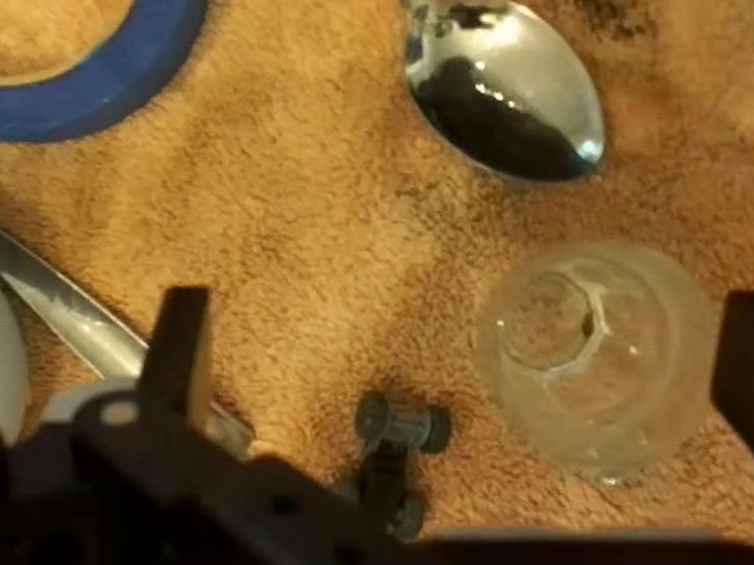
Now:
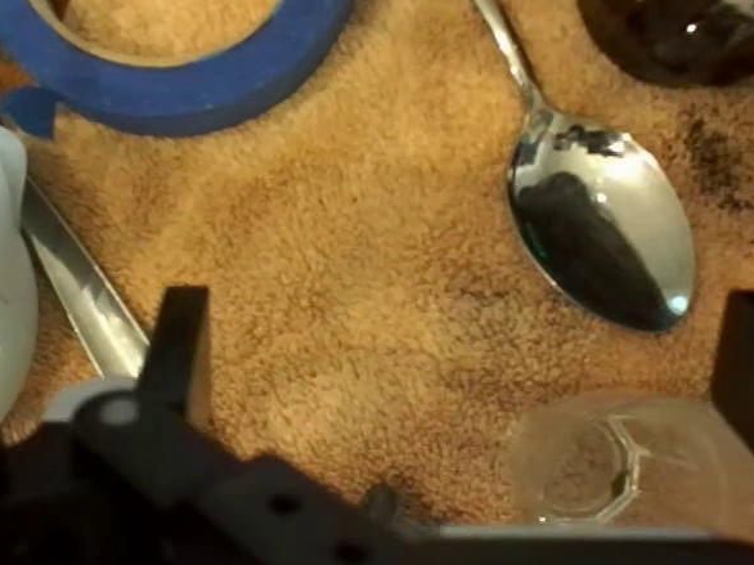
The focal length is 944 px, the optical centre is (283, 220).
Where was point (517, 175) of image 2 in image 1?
[412, 72]
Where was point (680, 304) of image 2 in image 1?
[591, 147]
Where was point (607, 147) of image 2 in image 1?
[481, 20]
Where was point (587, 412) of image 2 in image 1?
[541, 269]
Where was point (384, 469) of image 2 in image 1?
[370, 376]
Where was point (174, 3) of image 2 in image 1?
[50, 8]
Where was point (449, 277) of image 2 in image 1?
[381, 184]
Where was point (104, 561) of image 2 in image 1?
on the gripper
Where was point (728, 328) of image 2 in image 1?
on the gripper
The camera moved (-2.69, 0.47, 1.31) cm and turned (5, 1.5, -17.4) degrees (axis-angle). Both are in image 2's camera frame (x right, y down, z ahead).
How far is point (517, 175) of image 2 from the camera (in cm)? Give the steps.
Same point in image 1: (412, 72)
Lens distortion: small
Without the rotation = (412, 72) rotated by (-5, -1.5, 17.4) degrees = (412, 196)
Shift in x = 412 - 517 = -105 px
Pixels from centre = 412 - 283 = 129 px
Depth = (focal length * move right - pixels from centre * move ahead) / shift = (944 * (-2.69) - 129 * 1.31) / (-105) = (-2539.36 - 168.99) / (-105) = -2708.35 / (-105) = 25.8 cm
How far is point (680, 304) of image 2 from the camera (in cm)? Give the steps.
Same point in image 1: (591, 147)
Lens distortion: small
Without the rotation = (591, 147) rotated by (-5, -1.5, 17.4) degrees = (560, 320)
Shift in x = 560 - 680 = -120 px
Pixels from centre = 560 - 283 = 277 px
Depth = (focal length * move right - pixels from centre * move ahead) / shift = (944 * (-2.69) - 277 * 1.31) / (-120) = (-2539.36 - 362.87) / (-120) = -2902.23 / (-120) = 24.2 cm
